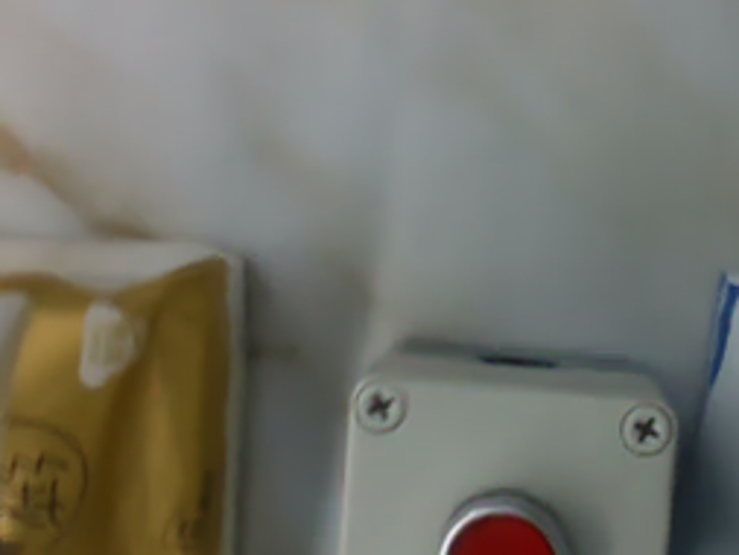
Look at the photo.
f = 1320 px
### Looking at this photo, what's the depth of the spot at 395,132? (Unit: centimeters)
37.5 centimeters

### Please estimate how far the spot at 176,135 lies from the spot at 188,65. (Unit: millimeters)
20 millimeters

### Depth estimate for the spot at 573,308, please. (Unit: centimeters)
37.2 centimeters

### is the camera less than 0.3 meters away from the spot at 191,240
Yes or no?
No

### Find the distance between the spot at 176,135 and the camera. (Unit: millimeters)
382 millimeters

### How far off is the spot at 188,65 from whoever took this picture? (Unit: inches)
15.0 inches

